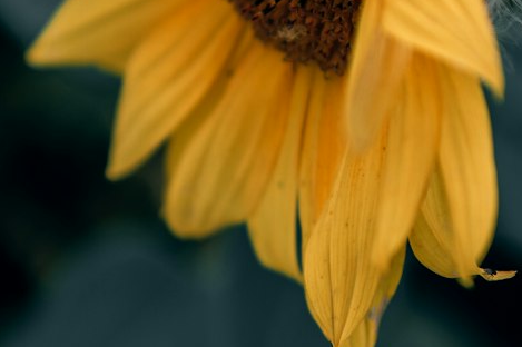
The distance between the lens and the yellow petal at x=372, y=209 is 280 mm.
